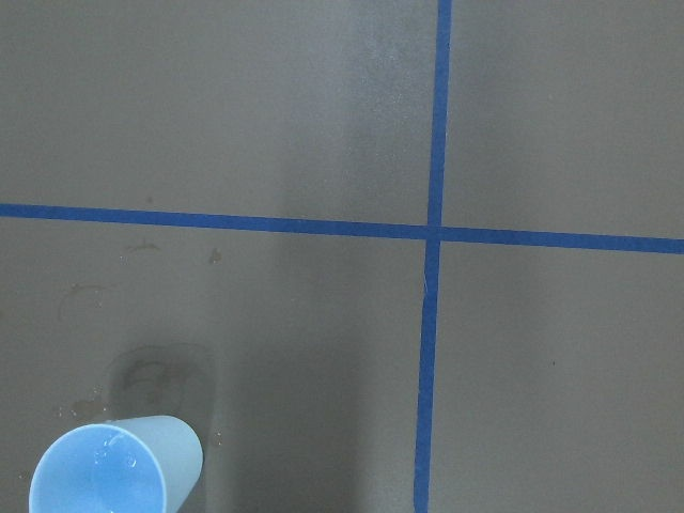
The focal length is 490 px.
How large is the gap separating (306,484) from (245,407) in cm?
6.6

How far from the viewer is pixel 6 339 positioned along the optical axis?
36.1 centimetres

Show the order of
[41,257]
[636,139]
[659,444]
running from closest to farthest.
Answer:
[659,444] → [636,139] → [41,257]

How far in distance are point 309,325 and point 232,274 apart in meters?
0.067

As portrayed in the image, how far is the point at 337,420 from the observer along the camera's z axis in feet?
1.100

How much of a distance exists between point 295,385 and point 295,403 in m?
0.012

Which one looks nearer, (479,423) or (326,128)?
(479,423)

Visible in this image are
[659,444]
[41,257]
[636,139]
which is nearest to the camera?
[659,444]

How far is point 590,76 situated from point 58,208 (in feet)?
1.316

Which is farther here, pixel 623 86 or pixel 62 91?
pixel 62 91

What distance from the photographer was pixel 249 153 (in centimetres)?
36.3

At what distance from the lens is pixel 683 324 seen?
0.325 m

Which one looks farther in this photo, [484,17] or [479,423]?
[484,17]

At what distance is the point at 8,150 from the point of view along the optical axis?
0.379 metres

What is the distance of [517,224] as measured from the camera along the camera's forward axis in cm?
34.2

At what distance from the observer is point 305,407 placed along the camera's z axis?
33.8 cm

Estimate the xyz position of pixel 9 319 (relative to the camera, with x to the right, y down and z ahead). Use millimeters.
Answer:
(-246, 48, 362)

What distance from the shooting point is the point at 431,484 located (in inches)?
12.85

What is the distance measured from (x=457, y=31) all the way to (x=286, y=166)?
160 mm

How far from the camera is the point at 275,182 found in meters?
0.359

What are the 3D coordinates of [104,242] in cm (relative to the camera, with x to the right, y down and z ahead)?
(-17.6, -0.9, 36.4)

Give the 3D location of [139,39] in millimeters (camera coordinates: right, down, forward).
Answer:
(-157, -167, 381)

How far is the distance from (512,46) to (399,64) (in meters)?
0.083
